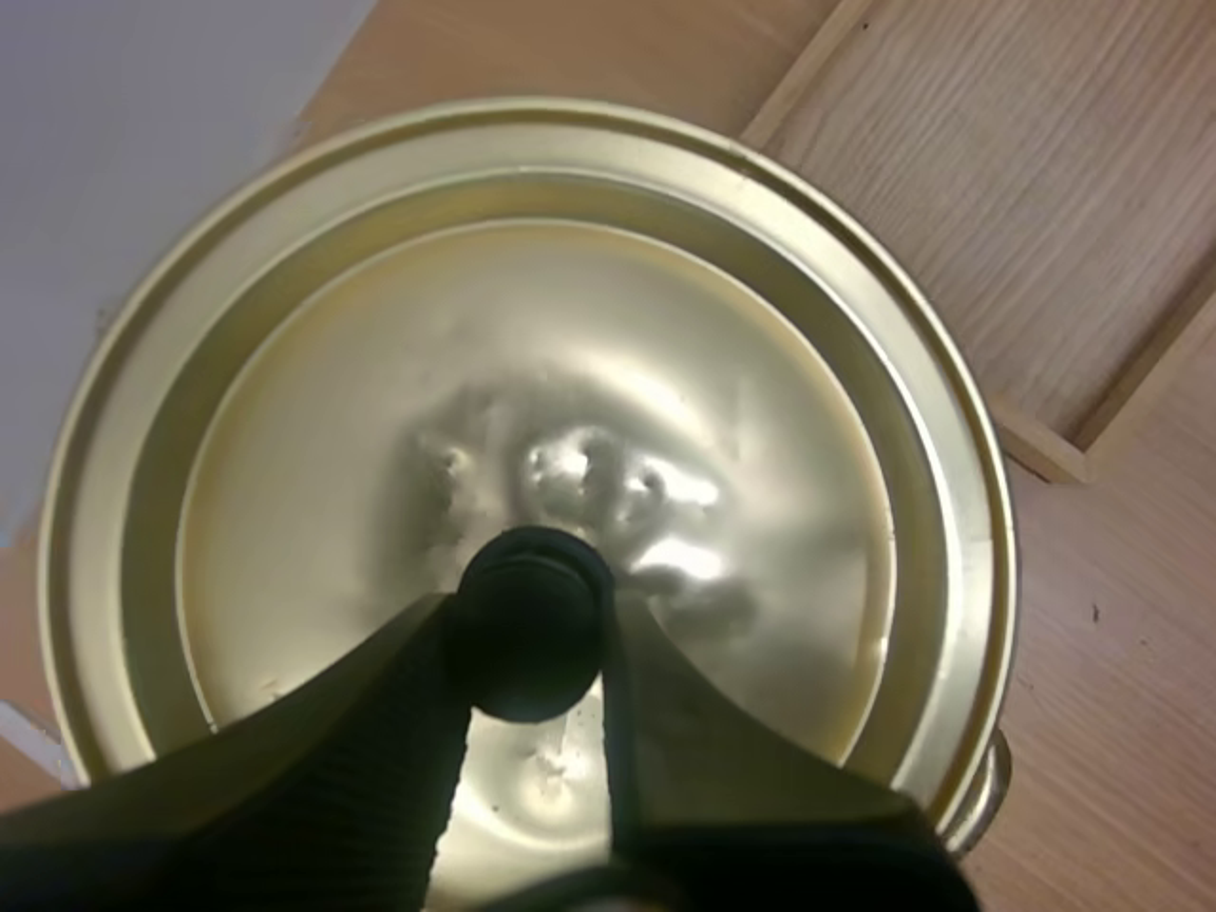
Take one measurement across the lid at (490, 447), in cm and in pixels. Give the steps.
Actual span ≈ 16.5 cm
Endpoints: (69, 423), (1004, 477)
Apparent span = sqrt((1004 - 69)^2 + (477 - 423)^2) = 937 px
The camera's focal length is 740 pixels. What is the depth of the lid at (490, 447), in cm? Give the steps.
Distance from the camera = focal length * actual span / apparent span = 740 * 16.5 / 937 = 13.0 cm
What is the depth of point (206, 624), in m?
0.142
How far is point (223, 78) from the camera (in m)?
0.278
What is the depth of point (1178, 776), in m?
0.259
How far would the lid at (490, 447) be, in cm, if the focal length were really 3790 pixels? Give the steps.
Distance from the camera = focal length * actual span / apparent span = 3790 * 16.5 / 937 = 66.7 cm
